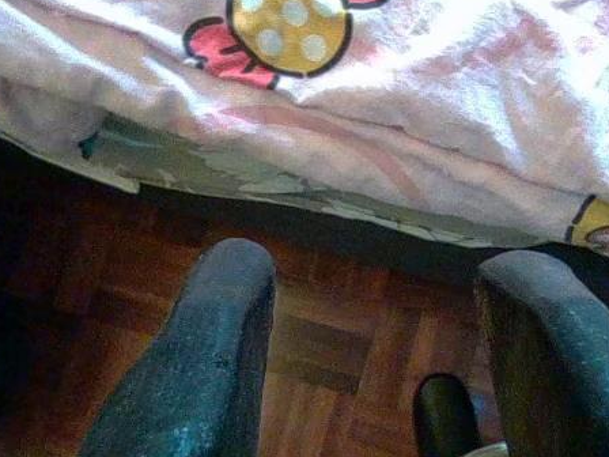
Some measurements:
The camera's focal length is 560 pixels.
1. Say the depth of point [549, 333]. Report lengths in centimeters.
around 7.1 centimeters
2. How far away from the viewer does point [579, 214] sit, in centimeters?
around 30.8 centimeters
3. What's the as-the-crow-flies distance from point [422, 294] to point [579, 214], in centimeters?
around 41.0 centimeters
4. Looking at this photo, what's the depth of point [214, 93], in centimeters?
around 31.6 centimeters
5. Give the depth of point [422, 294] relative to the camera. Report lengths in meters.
around 0.708 meters
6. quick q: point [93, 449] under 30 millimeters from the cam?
no
